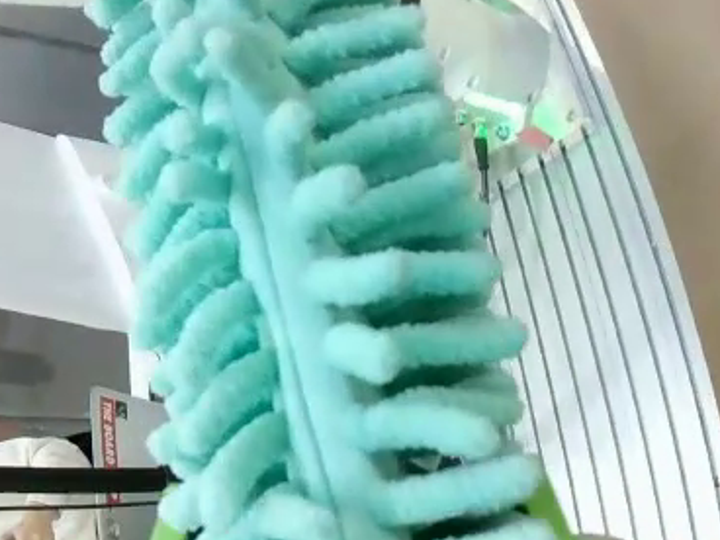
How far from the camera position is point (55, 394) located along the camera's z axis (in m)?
2.48

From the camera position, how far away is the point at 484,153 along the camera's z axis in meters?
0.73

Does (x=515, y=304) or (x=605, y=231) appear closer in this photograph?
(x=605, y=231)

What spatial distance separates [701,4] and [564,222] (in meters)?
0.29

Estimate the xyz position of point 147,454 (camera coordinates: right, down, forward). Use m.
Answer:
(-0.289, 0.253, 0.913)

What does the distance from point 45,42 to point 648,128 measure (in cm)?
327.8

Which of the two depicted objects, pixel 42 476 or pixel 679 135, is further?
pixel 679 135

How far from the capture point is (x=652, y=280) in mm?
591

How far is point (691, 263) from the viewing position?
421 mm

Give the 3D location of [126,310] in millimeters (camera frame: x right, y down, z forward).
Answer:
(-242, 41, 704)

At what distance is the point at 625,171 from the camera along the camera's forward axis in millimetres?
626

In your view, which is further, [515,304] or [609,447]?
[515,304]

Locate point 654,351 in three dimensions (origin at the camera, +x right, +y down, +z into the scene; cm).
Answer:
(25.8, 7.0, 57.8)

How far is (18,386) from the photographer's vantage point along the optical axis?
241.4cm

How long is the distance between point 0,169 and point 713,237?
791 millimetres

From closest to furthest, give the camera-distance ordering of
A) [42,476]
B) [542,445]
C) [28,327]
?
[42,476]
[542,445]
[28,327]

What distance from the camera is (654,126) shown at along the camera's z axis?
17.88 inches

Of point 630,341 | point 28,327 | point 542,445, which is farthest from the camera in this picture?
point 28,327

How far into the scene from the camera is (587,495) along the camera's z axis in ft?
2.00

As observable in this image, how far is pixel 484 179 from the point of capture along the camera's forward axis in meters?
0.72

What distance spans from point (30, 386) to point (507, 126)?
7.524 ft

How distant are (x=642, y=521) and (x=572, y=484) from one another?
83 mm

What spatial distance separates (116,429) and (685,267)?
75.7 centimetres
